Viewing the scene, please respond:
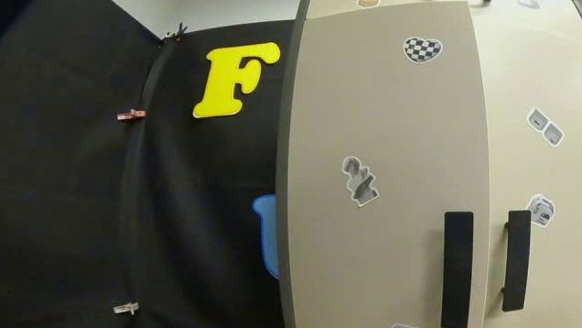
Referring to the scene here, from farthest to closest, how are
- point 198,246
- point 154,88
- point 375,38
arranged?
point 154,88 > point 198,246 > point 375,38

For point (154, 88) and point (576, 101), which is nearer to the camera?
point (576, 101)

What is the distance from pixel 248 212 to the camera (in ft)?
2.883

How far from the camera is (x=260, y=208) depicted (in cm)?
87.1

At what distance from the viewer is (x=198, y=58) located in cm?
103.5

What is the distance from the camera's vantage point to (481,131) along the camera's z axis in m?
0.242

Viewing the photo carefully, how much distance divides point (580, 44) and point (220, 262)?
1.072 m

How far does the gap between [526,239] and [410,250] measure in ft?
0.405

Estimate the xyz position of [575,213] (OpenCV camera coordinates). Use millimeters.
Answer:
(337, 58, 224)

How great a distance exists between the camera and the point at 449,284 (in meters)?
0.225

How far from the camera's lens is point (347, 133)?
0.333 metres

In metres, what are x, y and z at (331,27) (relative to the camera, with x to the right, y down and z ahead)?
(0.043, -0.231, 0.391)

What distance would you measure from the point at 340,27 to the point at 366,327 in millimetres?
446

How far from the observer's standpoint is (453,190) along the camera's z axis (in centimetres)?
25.0

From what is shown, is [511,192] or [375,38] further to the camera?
[375,38]

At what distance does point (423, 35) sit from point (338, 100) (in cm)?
14.0

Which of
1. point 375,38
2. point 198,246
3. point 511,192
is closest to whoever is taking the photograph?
point 511,192

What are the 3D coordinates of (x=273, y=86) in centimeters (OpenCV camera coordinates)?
(-7.3, -29.3, 96.1)

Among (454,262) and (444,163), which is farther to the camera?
(444,163)

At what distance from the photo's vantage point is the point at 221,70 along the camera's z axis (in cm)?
100.7

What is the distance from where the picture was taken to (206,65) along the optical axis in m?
1.022

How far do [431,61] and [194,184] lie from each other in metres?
0.813

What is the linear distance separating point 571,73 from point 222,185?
0.915m
